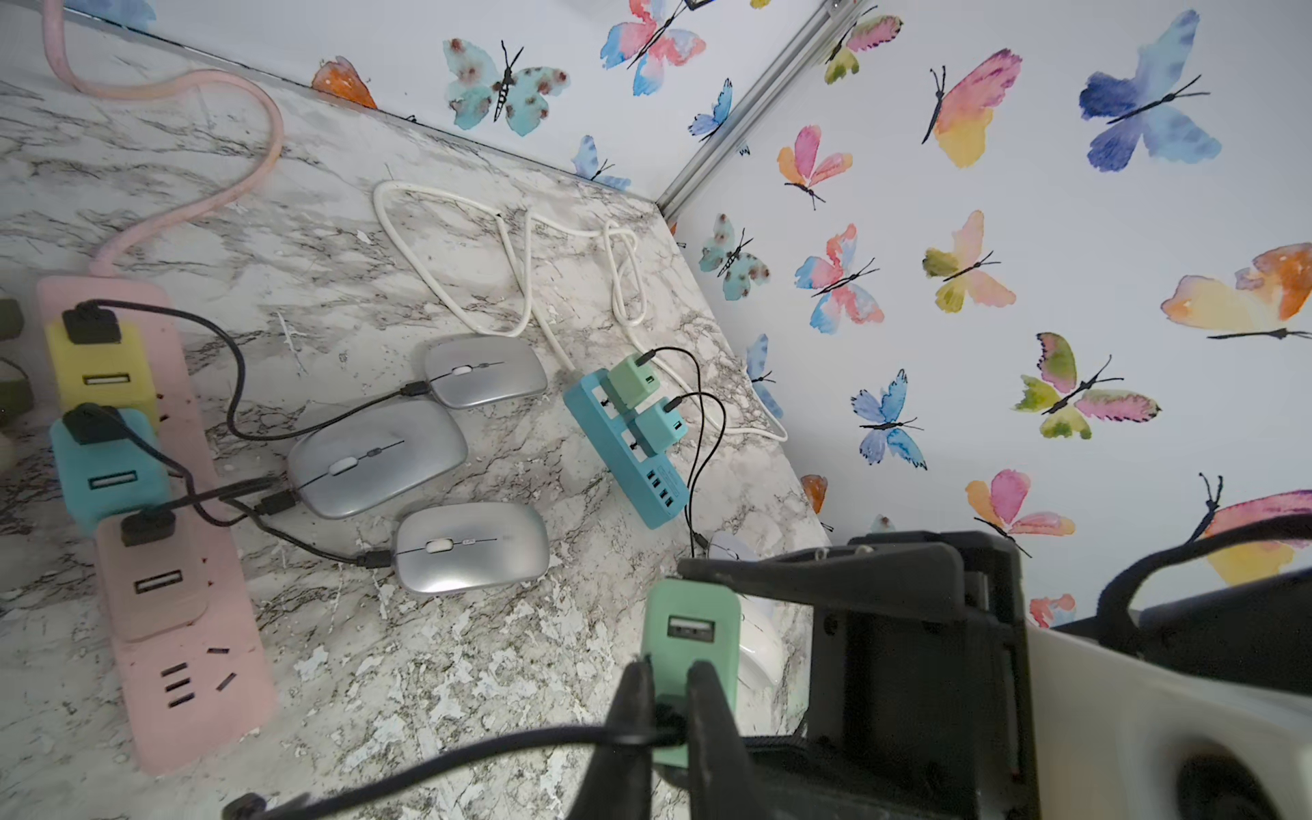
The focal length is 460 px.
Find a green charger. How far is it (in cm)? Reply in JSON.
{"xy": [694, 613], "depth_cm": 10.3}
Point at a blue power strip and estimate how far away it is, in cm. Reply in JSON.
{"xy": [649, 480], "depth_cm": 45.8}
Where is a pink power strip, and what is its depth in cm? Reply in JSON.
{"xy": [198, 685], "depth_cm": 20.5}
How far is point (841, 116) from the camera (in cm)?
69.1
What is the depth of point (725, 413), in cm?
66.7
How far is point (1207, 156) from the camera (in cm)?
48.6
